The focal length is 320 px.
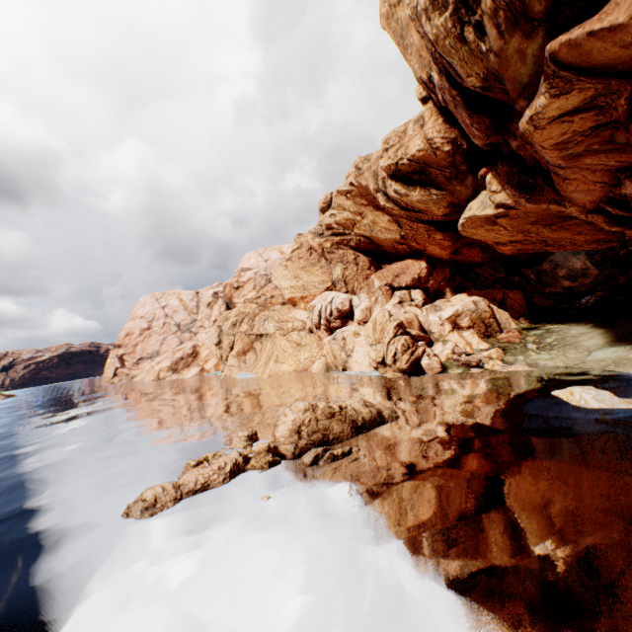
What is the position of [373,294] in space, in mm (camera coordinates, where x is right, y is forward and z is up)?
(9118, 49875, 3351)

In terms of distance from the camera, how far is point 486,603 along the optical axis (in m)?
7.59

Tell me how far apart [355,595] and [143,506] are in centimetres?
1082

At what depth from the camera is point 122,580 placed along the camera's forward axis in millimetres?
10133

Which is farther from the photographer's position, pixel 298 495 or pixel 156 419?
pixel 156 419

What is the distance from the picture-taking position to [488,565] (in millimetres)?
8703

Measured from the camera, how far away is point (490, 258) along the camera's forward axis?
4953 centimetres

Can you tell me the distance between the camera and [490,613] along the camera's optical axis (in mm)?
7332

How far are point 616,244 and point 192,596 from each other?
1719 inches

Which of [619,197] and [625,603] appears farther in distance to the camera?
[619,197]

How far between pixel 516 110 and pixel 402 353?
78.7 feet

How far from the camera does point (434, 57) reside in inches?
966

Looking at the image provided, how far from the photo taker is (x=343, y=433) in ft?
64.4

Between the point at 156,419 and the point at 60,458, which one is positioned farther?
the point at 156,419

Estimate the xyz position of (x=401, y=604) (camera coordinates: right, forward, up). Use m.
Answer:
(2.13, 7.88, -7.21)

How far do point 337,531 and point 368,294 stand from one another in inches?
1685

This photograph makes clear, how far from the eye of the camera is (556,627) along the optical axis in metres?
6.82

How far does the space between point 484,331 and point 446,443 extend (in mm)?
29290

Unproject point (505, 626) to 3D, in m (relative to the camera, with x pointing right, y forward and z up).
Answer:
(4.19, 7.00, -6.88)

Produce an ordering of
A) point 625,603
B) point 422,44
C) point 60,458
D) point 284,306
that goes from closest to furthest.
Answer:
1. point 625,603
2. point 60,458
3. point 422,44
4. point 284,306

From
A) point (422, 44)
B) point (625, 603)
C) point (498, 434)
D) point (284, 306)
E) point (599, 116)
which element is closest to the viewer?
point (625, 603)

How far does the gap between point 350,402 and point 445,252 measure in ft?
113

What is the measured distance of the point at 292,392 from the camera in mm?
37594
